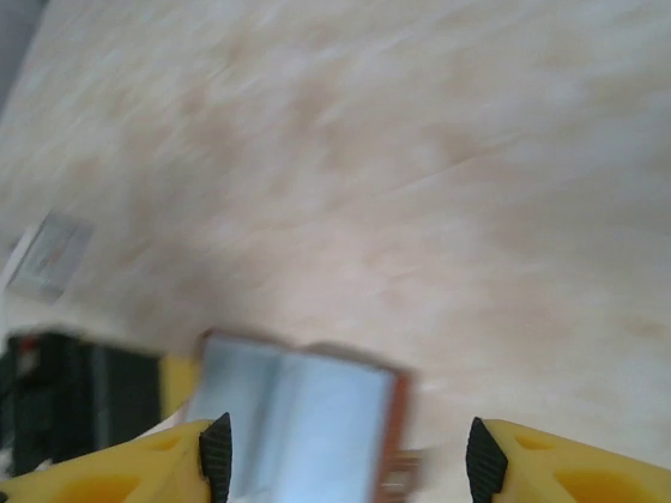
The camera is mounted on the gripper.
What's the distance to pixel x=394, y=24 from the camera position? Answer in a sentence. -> Pixel x=394, y=24 sits about 13.7 inches away.
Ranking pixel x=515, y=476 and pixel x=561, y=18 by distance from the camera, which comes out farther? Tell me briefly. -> Looks like pixel x=561, y=18.
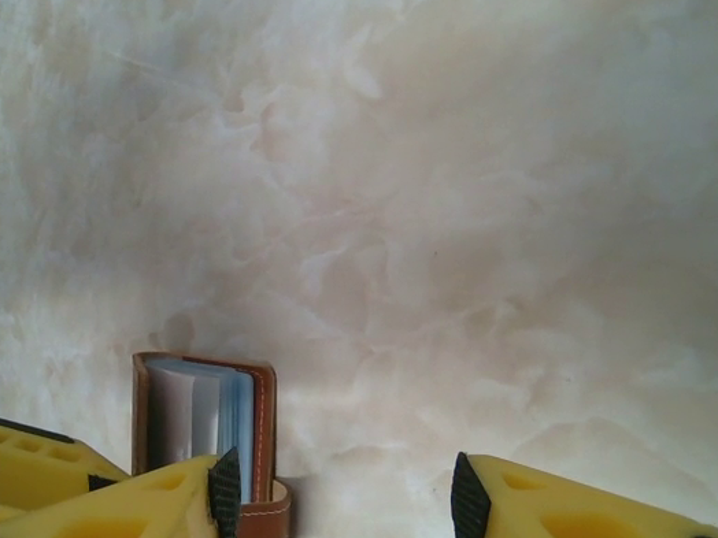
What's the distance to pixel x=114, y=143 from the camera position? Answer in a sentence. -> Pixel x=114, y=143 sits about 11.3 inches away.
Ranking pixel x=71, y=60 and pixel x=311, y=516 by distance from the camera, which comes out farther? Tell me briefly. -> Looks like pixel x=71, y=60.
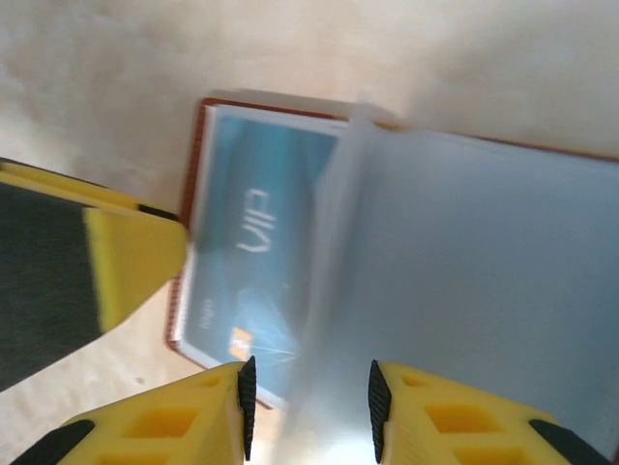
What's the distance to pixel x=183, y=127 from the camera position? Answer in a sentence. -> Pixel x=183, y=127 sits about 6.1 inches away.
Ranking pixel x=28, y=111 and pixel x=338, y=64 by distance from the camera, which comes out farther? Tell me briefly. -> Looks like pixel x=28, y=111.
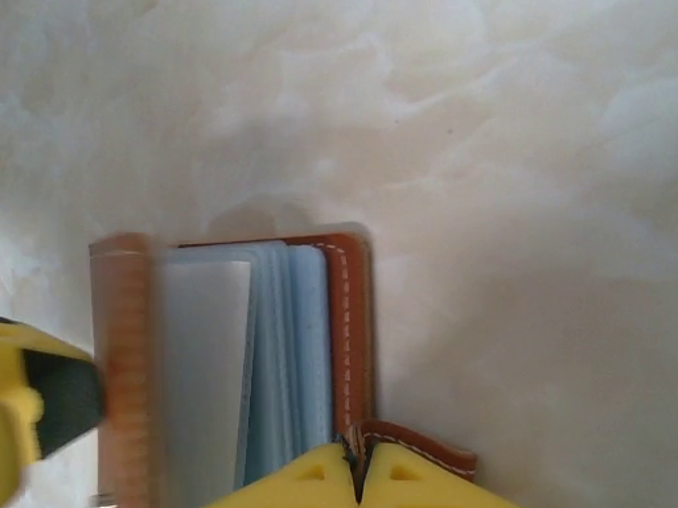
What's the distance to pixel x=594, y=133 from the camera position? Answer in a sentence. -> Pixel x=594, y=133 sits about 3.1 inches away.
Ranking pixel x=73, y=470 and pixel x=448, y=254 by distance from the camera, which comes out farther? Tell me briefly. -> Looks like pixel x=73, y=470.
